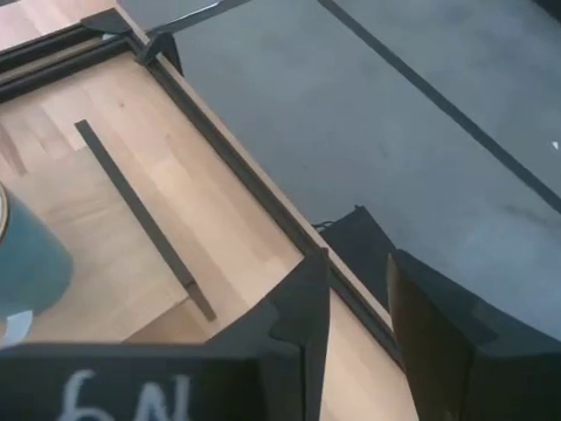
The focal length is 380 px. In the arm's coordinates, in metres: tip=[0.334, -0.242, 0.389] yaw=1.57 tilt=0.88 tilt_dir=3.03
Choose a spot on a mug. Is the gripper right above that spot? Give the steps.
Mug: at (6, 257)
Where the gripper would land: (281, 386)
Error right in the picture ≈ -0.190 m
Error up in the picture ≈ 0.054 m
Picture right, in the arm's axes = (cos(yaw), sin(yaw)) = (cos(1.57), sin(1.57)) = (0.001, 1.000)
Picture up, in the arm's axes = (-sin(yaw), cos(yaw)) = (-1.000, 0.001)
Move = error right * picture right + error up * picture up = -0.190 * (0.001, 1.000) + 0.054 * (-1.000, 0.001) = (-0.054, -0.190) m
New position = tip + move = (0.334, -0.242) + (-0.054, -0.190) = (0.280, -0.432) m
Length of the move = sqrt((-0.054)^2 + (-0.190)^2) = 0.198 m
Lined up (within 0.02 m)? 0.198 >= 0.02, so no
